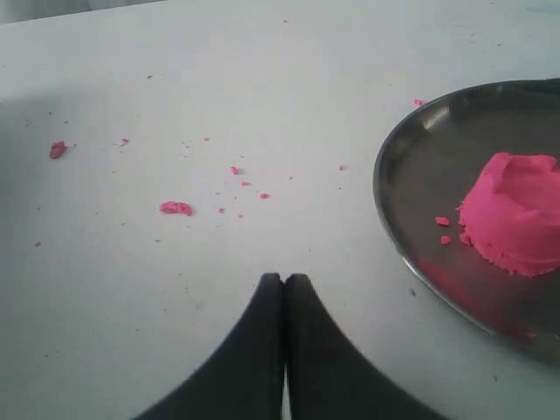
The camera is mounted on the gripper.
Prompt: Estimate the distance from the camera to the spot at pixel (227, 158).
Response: Roughly 36.9 cm

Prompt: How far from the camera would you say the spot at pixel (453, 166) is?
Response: Roughly 33.0 cm

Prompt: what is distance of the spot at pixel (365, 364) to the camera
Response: Roughly 7.5 cm

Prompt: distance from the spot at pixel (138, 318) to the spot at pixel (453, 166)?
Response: Roughly 24.8 cm

